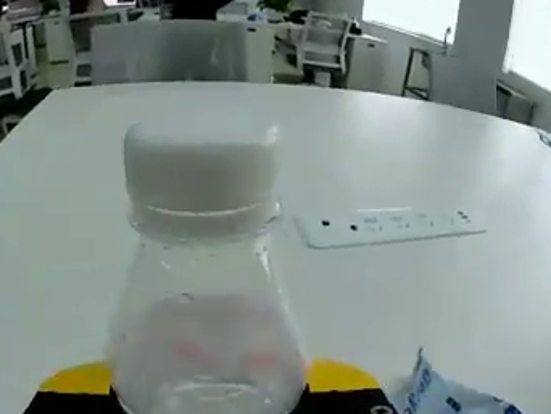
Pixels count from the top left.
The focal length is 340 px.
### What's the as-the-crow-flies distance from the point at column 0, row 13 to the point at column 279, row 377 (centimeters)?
287.8 centimetres.

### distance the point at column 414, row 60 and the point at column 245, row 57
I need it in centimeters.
259.0 centimetres.

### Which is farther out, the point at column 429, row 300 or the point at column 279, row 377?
The point at column 429, row 300.

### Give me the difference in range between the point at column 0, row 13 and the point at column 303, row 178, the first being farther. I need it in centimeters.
112.9 centimetres.

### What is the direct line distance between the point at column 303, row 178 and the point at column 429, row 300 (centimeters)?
23.0 centimetres.

